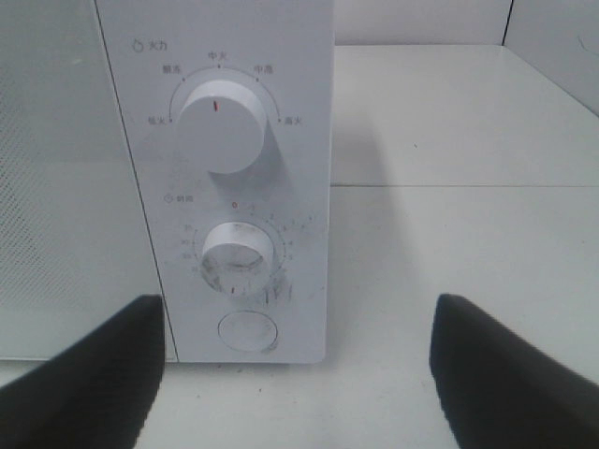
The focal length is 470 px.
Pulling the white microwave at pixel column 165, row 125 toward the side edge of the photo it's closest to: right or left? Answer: left
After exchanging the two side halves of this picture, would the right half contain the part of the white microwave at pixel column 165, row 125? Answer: yes
